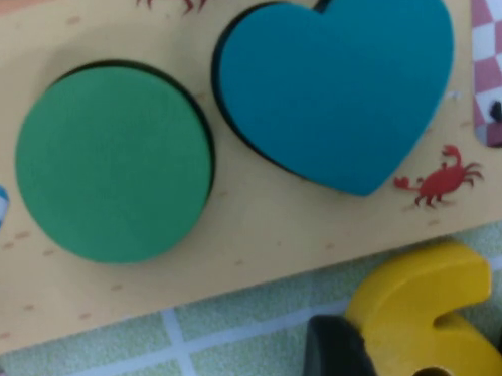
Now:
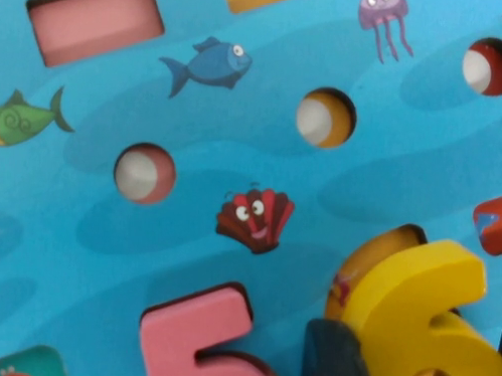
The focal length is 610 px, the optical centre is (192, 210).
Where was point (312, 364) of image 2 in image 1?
on the gripper
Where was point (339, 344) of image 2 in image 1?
on the gripper
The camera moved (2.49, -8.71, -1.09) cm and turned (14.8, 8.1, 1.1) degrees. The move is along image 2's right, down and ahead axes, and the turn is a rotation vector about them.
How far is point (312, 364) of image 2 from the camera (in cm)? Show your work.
Same point in image 1: it moves with the camera, so can't triangulate
Depth by eye ~ 9.5 cm
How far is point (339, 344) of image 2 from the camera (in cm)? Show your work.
Same point in image 1: it moves with the camera, so can't triangulate
Depth by eye ~ 10.1 cm
